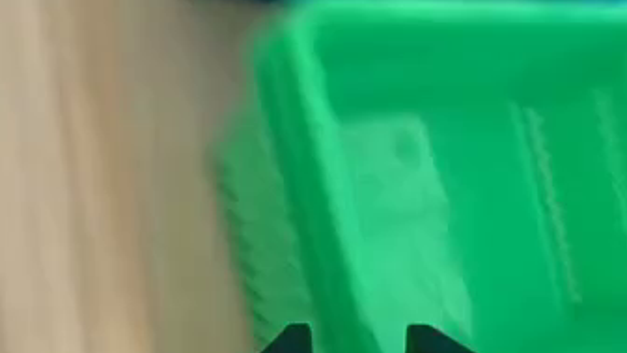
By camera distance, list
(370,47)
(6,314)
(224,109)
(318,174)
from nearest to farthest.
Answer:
(318,174), (370,47), (224,109), (6,314)

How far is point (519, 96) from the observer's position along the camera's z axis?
22.7 cm

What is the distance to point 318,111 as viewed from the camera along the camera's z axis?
126 mm

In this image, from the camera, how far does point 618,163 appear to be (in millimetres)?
214

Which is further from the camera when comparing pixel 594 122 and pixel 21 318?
pixel 21 318

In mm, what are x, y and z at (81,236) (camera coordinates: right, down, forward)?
(-115, 30, 297)

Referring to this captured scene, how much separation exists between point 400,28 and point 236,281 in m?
0.081

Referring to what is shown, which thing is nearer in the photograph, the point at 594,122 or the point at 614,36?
the point at 614,36

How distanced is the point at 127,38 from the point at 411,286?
0.374 feet

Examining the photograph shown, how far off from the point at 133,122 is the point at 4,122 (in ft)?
0.501

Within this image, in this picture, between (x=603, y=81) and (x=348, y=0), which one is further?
(x=603, y=81)

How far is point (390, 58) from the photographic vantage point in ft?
0.537

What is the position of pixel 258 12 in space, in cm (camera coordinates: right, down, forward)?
(-1.7, -5.1, 19.9)

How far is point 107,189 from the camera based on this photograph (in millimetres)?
310

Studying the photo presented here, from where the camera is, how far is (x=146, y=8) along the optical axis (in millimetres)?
182

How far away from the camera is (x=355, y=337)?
11.8 cm

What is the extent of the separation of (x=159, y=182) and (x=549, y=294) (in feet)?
0.487

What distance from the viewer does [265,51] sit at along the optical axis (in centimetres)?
13.2

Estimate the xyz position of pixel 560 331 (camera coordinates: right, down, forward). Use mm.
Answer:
(92, 57, 220)

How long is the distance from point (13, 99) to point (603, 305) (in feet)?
0.905

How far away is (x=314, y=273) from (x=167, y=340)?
0.061m

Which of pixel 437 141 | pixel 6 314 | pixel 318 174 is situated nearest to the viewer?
pixel 318 174

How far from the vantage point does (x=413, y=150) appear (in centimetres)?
20.5
